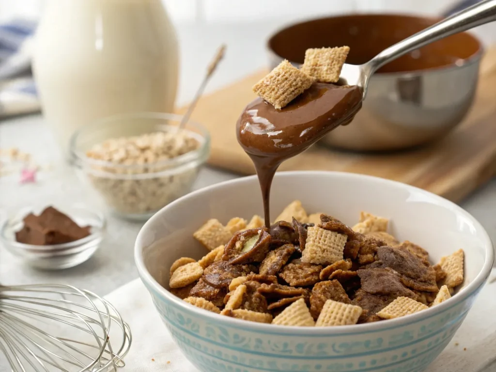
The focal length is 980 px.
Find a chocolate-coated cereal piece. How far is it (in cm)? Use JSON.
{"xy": [384, 283], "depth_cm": 43.4}
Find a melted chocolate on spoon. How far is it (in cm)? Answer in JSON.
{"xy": [292, 127], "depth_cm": 44.6}
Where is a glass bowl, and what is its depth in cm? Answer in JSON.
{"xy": [144, 176], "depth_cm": 59.2}
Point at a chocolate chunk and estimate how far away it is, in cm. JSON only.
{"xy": [50, 228], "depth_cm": 54.9}
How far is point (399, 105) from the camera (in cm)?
60.9
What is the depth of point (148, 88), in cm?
66.2
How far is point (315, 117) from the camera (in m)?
0.45
